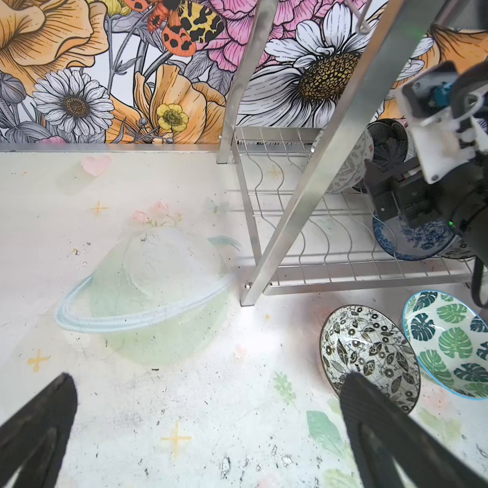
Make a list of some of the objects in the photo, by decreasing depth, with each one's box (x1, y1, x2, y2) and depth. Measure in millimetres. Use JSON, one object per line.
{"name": "white patterned bowl", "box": [320, 305, 420, 413], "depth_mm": 367}
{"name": "metal dish rack", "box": [218, 0, 472, 305], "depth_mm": 142}

